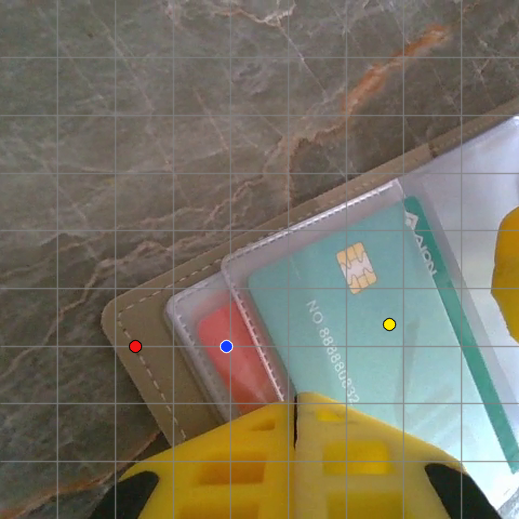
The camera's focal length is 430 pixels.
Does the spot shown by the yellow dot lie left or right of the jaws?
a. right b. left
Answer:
a
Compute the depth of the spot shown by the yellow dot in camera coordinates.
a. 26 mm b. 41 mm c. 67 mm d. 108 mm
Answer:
d
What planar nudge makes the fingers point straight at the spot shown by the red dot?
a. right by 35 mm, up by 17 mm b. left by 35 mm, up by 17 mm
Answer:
b
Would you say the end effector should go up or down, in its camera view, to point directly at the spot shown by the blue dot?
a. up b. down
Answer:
a
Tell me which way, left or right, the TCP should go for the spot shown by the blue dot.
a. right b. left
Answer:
b
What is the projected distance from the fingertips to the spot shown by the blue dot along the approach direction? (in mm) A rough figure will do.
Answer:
6 mm
